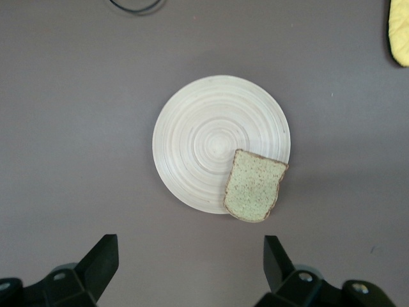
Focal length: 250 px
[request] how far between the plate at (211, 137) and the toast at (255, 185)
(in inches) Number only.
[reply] 5.8
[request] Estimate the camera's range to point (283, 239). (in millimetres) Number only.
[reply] 594
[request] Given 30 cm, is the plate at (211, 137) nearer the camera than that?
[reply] No
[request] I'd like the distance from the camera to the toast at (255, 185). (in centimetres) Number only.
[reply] 53.4
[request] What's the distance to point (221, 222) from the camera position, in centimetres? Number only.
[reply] 59.9
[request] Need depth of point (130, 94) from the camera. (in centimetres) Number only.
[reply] 58.1
